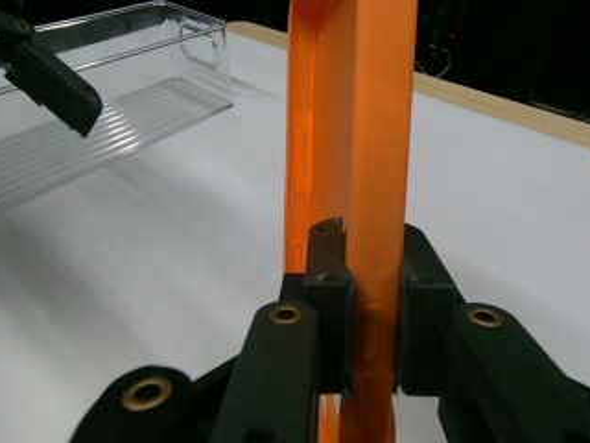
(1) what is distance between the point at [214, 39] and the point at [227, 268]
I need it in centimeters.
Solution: 21.7
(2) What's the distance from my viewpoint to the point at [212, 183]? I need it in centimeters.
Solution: 29.6
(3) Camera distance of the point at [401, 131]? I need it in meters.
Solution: 0.068
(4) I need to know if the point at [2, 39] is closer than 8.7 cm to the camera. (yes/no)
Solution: No
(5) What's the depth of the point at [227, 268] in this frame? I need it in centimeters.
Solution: 23.6
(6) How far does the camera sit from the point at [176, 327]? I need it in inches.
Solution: 8.2
